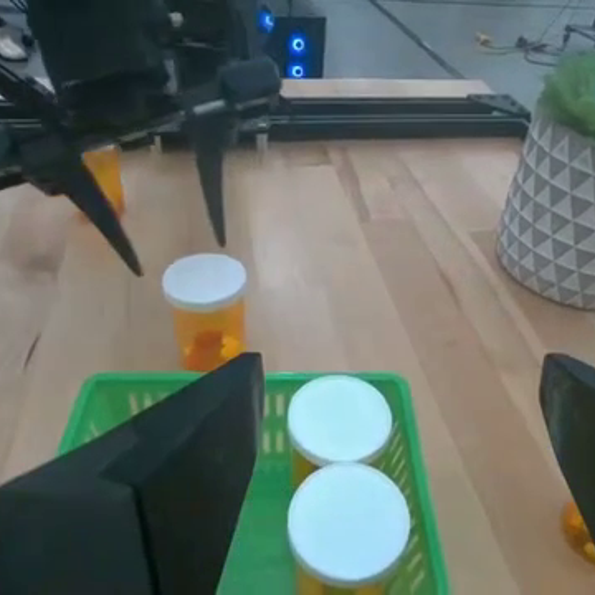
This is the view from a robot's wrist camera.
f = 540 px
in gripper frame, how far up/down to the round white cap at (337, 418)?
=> The gripper's vertical error to the round white cap at (337, 418), expressed in its own frame, is 73 millimeters down.
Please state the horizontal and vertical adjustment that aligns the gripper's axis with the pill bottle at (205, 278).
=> The in-plane displacement from the gripper axis to the pill bottle at (205, 278) amounts to 92 millimeters to the left and 38 millimeters down.
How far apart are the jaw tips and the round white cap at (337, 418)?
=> The fingertips are 125 millimeters from the round white cap at (337, 418).
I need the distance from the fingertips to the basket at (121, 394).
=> Approximately 187 millimeters.
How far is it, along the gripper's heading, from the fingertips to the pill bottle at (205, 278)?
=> Still 181 millimeters.
